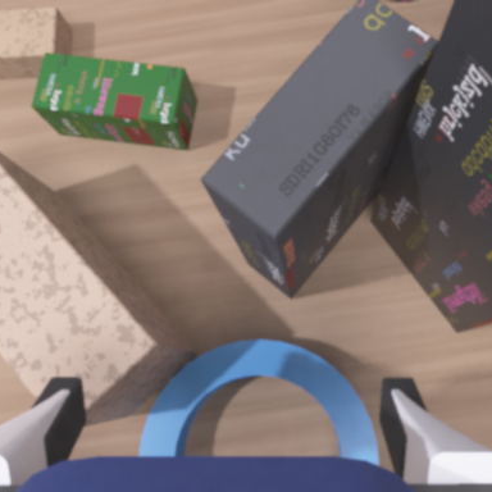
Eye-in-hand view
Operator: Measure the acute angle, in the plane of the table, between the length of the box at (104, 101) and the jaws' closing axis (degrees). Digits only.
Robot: 8
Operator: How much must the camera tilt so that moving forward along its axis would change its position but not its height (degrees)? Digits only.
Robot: 76
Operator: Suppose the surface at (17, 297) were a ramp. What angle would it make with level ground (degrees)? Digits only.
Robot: 0
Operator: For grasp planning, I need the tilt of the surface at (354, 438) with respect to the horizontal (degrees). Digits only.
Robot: 0
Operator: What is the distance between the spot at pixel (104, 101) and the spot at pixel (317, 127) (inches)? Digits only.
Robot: 6
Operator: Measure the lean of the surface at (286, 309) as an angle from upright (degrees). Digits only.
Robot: 90
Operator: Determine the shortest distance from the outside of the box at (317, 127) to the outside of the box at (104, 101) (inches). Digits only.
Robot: 3
